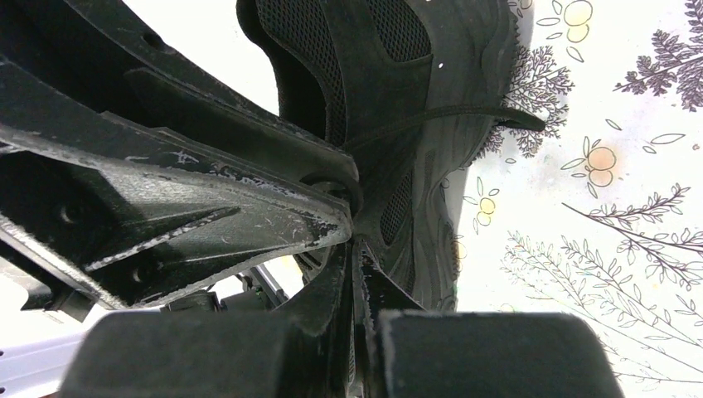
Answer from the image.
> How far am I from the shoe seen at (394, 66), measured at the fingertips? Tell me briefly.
My estimate: 74 mm.
